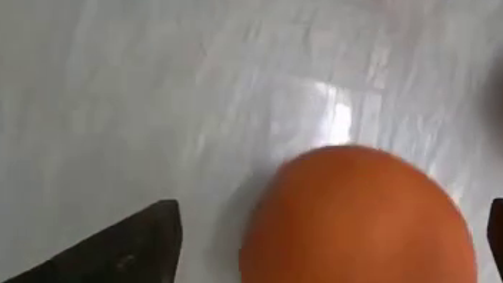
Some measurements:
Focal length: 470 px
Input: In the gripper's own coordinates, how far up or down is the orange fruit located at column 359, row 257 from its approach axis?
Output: down by 2.1 cm
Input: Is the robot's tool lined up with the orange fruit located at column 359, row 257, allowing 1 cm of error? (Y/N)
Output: N
